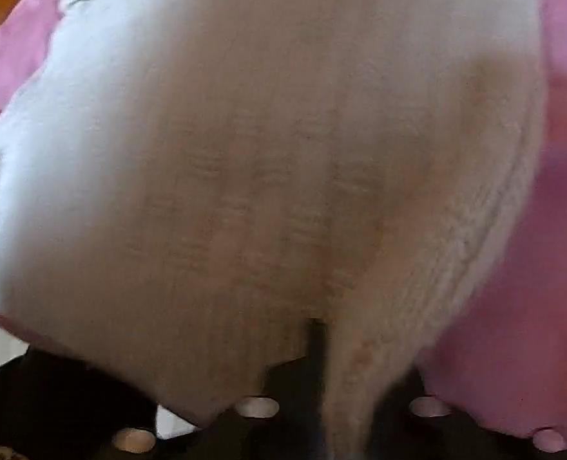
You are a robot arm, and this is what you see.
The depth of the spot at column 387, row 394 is 3.4 in.
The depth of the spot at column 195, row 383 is 5.3 in.
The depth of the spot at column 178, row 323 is 5.6 in.
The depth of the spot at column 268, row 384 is 3.5 in.
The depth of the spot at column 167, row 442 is 2.8 in.
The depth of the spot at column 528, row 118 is 4.1 in.
